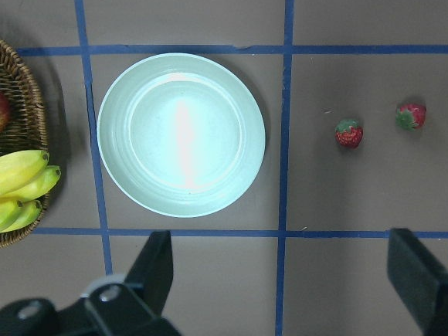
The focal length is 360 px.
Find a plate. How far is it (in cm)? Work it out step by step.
Position in the image: (181, 127)
Opposite edges: (97, 135), (264, 135)
Apparent span = 264 - 97 = 167 px
Real span: about 19.7 cm
Distance from the camera = focal length * real span / apparent span = 360 * 19.7 / 167 = 42.5 cm
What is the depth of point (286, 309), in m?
0.516
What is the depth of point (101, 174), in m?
0.465
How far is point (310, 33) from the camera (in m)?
0.414
